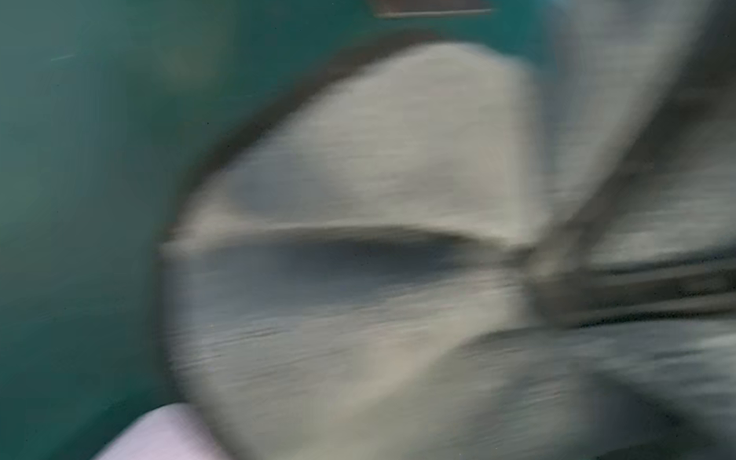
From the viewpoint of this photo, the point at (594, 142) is 0.11 m away.
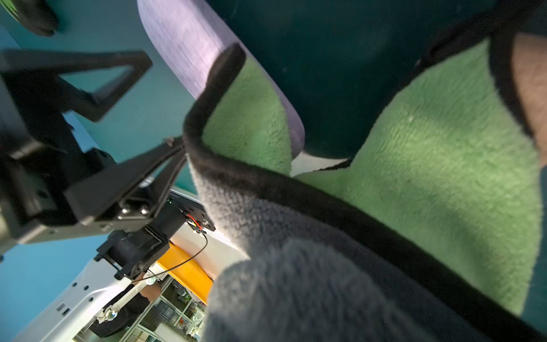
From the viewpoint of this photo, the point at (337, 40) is 0.12 m away.
